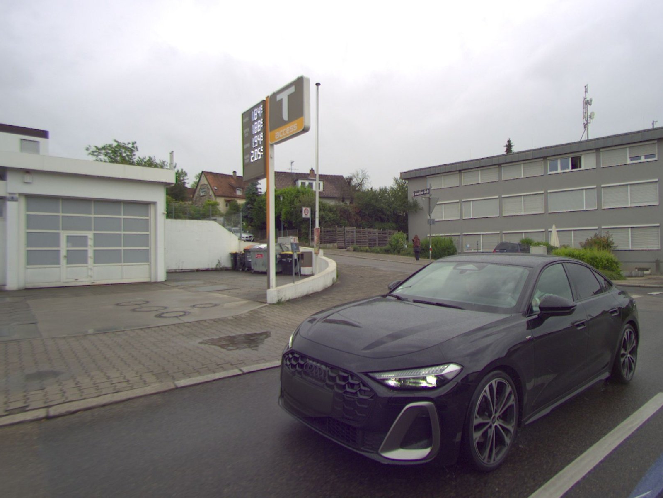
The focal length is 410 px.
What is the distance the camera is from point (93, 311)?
9.38 metres

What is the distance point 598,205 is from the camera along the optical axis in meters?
32.0

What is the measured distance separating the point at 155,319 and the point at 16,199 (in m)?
9.83

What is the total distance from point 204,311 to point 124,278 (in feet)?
30.4

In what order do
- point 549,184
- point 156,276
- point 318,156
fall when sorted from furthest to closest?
point 549,184 → point 156,276 → point 318,156

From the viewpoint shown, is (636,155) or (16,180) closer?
(16,180)

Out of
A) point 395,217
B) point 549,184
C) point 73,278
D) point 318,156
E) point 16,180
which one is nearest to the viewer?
point 318,156

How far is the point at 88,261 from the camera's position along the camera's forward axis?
52.6 ft

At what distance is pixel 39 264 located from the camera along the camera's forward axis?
15.1m

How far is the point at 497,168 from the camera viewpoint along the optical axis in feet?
124

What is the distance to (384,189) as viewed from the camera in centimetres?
4346

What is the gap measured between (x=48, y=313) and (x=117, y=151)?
55312 mm

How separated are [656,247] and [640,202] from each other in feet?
11.4

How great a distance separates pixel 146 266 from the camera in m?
17.3

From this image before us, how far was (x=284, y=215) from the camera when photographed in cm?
3793

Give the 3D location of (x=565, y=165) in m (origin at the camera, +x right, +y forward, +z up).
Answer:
(21.46, 36.77, 7.34)

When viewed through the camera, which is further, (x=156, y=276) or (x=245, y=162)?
(x=156, y=276)

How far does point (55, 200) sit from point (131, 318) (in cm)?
969

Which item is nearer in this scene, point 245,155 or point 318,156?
point 245,155

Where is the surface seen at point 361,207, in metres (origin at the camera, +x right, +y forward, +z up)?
(3.20, 42.88, 4.15)

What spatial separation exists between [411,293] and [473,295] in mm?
928

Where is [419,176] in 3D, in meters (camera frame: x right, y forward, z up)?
(9.46, 43.59, 7.40)

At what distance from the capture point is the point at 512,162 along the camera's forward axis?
120ft
